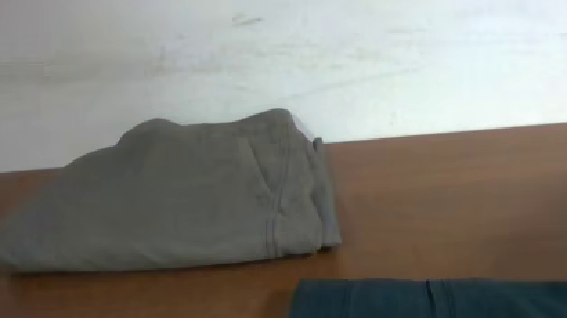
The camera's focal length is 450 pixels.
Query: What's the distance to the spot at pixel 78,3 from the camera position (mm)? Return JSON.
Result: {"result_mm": 571}
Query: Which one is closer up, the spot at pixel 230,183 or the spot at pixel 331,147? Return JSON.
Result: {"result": "spot at pixel 230,183"}
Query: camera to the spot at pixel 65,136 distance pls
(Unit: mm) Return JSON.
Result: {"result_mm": 634}
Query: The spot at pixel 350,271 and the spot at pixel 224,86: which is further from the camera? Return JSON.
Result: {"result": "spot at pixel 224,86"}
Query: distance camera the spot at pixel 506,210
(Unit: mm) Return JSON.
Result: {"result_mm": 440}
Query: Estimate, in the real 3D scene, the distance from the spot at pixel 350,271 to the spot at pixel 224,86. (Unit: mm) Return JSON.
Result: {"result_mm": 325}
